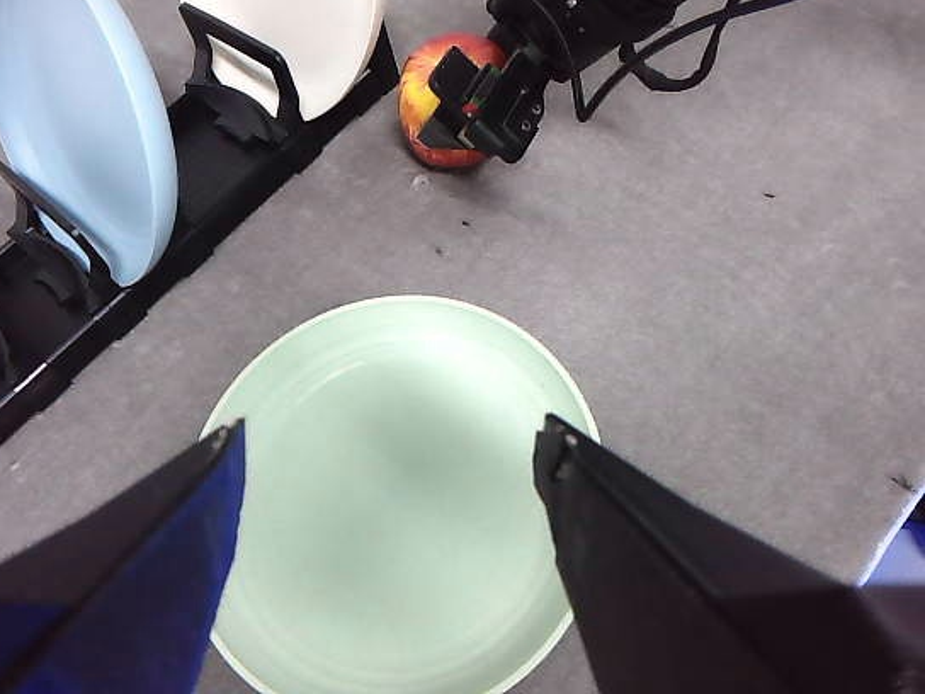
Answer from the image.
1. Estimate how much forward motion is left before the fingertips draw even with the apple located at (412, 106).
0.340 m
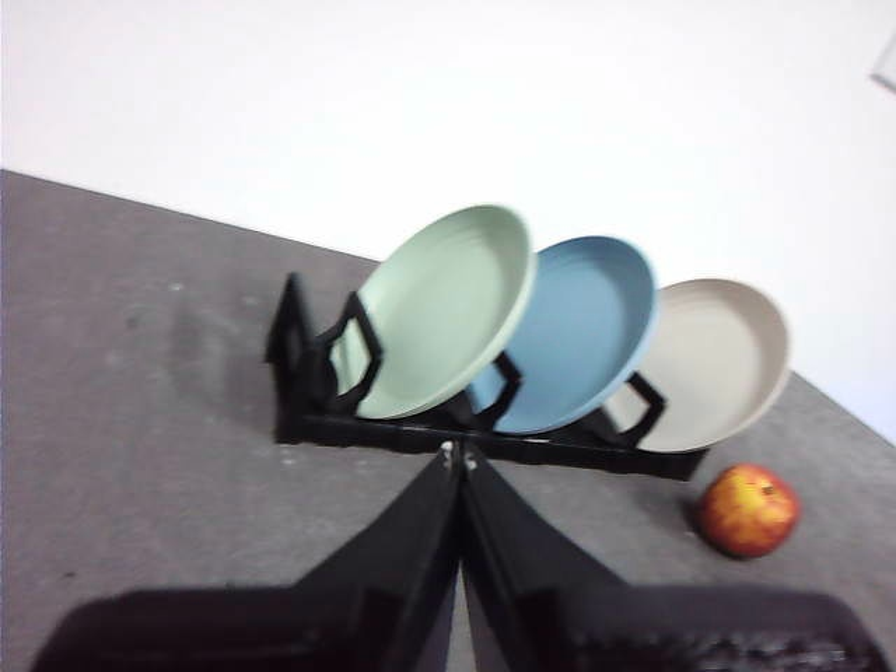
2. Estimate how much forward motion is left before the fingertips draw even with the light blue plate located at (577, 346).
0.385 m
